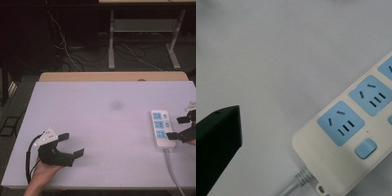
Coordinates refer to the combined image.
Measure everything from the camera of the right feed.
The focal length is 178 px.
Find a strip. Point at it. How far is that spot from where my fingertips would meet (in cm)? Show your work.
Where the fingertips would meet: pixel (321, 108), depth: about 11.2 cm
Strip: pixel (375, 118), depth: about 16.5 cm
Ahead = object depth - fingertip depth = 16.5 - 11.2 = 5.3 cm
Right of the fingertips: about 5.4 cm
Down from the fingertips: about 1.3 cm
Distance = sqrt(ahead^2 + right^2 + down^2) = sqrt(5.3^2 + 5.4^2 + 1.3^2) = 7.7 cm
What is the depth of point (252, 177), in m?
0.194
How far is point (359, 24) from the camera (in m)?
0.252
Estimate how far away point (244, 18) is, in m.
0.312
